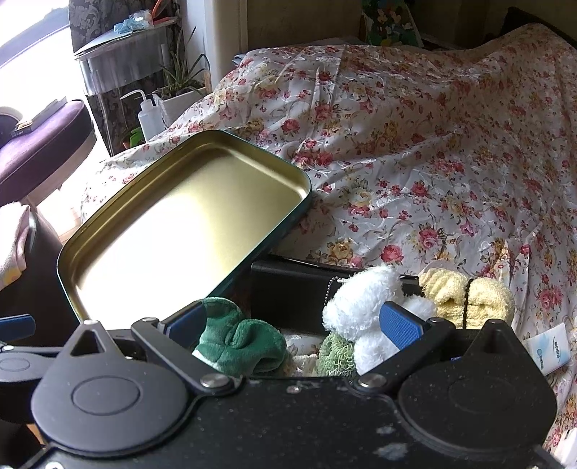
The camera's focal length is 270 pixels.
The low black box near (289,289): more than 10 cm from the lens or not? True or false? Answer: true
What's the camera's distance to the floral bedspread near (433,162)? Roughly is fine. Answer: 36 cm, roughly.
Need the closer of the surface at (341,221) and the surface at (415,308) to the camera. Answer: Closer: the surface at (415,308)
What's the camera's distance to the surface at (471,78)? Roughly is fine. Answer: It's roughly 41 cm from the lens.
